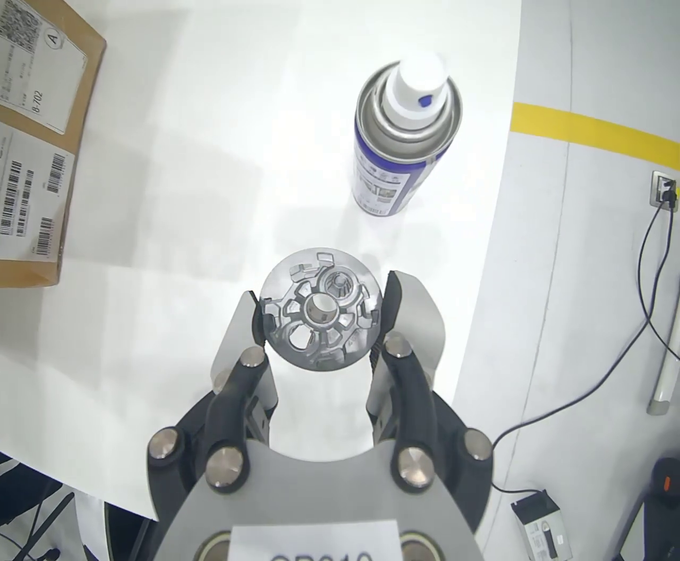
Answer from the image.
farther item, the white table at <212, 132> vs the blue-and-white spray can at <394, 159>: the white table
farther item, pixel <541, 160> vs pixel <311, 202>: pixel <541, 160>
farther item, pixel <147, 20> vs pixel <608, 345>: pixel <608, 345>
